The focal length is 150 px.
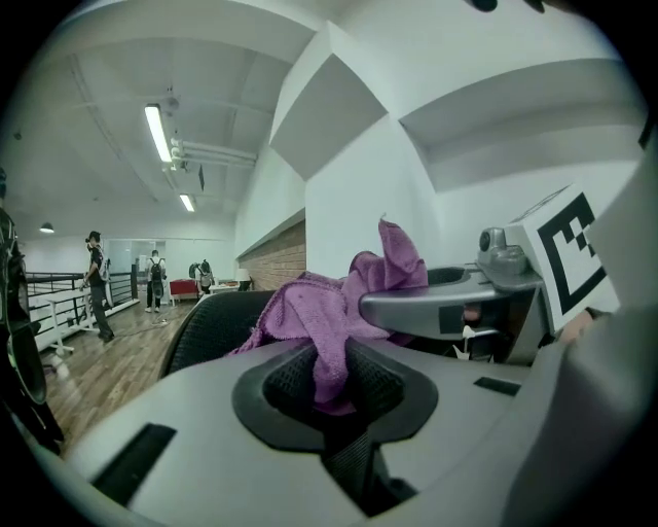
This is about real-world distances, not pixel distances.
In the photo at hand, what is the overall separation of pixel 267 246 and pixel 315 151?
4.804 feet

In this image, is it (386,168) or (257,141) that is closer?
(386,168)

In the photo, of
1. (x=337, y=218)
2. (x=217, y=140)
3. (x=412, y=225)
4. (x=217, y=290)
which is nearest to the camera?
(x=412, y=225)

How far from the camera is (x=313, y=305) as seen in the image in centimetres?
10.1

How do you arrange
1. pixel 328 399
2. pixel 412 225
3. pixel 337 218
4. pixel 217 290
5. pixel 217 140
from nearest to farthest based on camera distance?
pixel 328 399
pixel 412 225
pixel 337 218
pixel 217 140
pixel 217 290

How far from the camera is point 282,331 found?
0.328ft

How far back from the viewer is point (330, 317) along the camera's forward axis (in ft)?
0.320

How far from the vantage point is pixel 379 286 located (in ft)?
0.408

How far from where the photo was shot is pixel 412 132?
30.6 cm

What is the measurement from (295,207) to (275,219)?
1.175 feet

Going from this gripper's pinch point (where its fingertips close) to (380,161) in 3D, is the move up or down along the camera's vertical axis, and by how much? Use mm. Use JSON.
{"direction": "up", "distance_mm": 287}

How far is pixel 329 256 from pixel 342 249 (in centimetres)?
6.6

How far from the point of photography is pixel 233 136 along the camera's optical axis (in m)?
1.678

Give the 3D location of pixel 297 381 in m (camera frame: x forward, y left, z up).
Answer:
(0.078, 0.019, -0.070)

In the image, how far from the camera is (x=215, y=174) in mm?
2413

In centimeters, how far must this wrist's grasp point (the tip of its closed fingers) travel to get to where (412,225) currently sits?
24.1

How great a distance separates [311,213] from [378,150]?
324mm

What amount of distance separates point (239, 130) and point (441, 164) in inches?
102.24

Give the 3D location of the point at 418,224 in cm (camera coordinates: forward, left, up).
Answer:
(27.1, -17.3, 7.5)

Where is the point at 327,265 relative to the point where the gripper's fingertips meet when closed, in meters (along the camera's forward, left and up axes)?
(0.375, 0.015, 0.049)

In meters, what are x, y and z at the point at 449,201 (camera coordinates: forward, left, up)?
(0.345, -0.330, 0.172)

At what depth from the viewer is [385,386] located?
0.065 m

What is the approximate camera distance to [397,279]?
115mm

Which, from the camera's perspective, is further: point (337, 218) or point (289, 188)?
point (289, 188)

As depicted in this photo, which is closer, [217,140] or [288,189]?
[288,189]

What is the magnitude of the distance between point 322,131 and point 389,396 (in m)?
0.564

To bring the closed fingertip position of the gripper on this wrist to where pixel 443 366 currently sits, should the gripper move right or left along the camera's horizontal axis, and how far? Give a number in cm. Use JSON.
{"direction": "right", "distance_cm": 4.7}
